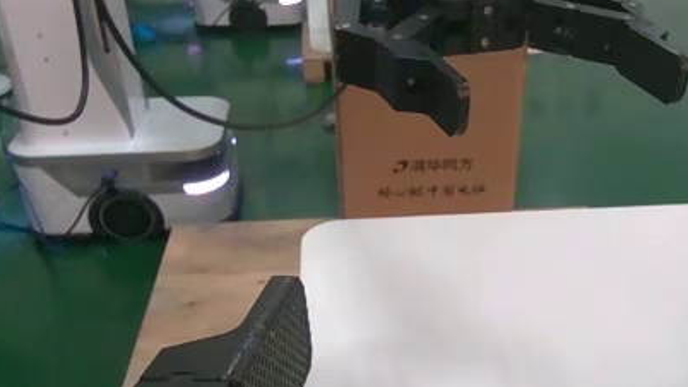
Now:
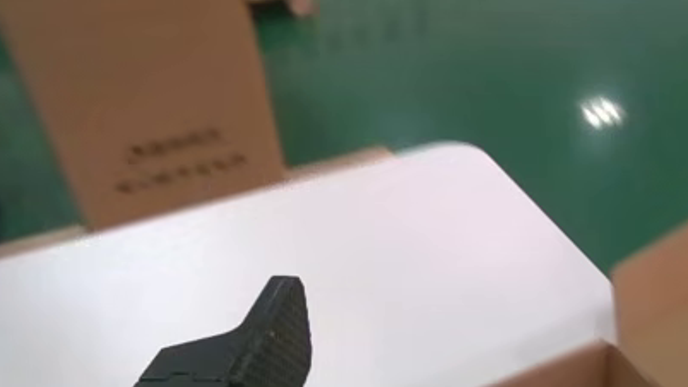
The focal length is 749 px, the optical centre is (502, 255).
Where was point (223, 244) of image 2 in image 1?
[552, 243]
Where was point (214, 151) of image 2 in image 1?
[464, 179]
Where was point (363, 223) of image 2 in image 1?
[669, 251]
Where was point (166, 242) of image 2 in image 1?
[506, 232]
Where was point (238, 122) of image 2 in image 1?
[491, 158]
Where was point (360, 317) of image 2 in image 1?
[674, 320]
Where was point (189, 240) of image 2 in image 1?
[524, 235]
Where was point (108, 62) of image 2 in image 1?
hidden
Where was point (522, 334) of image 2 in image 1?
out of view
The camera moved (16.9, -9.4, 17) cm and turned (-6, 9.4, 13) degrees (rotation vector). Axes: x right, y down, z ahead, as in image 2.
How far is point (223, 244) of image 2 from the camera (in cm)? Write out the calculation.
Same point in image 1: (552, 243)
Lens distortion: small
Without the rotation = (552, 243) rotated by (6, -9.4, -13) degrees = (417, 167)
Shift in x = 417 - 223 = 194 px
Pixels from centre = 417 - 502 = -85 px
Depth = (focal length · move right - pixels from centre · move ahead) / shift = (749 · 16.9 - (-85) · 17) / 194 = (12658.1 - (-1445)) / 194 = 14103.1 / 194 = 72.7 cm
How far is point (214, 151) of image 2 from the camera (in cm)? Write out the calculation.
Same point in image 1: (464, 179)
Lens distortion: small
Without the rotation = (464, 179) rotated by (6, -9.4, -13) degrees = (312, 122)
Shift in x = 312 - 214 = 98 px
Pixels from centre = 312 - 502 = -190 px
Depth = (focal length · move right - pixels from centre · move ahead) / shift = (749 · 16.9 - (-190) · 17) / 98 = (12658.1 - (-3230)) / 98 = 15888.1 / 98 = 162.1 cm
